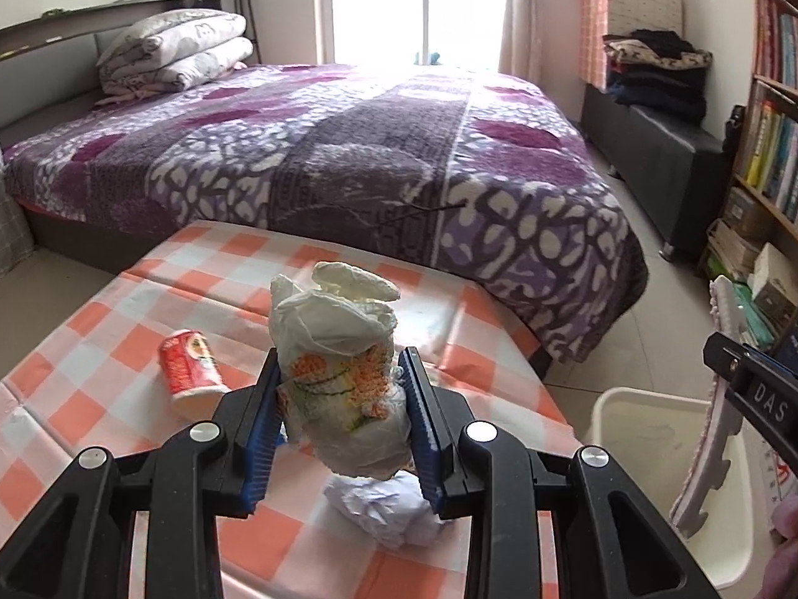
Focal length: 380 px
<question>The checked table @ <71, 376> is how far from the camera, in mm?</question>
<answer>342</answer>
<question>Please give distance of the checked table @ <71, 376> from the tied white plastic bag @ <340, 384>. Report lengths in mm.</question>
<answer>408</answer>
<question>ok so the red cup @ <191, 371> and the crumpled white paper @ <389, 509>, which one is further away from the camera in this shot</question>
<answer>red cup</answer>
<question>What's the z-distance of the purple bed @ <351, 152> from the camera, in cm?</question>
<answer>59</answer>
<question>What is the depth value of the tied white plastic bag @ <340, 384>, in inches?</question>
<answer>4</answer>
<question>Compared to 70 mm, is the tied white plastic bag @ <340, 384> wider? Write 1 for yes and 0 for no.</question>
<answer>0</answer>
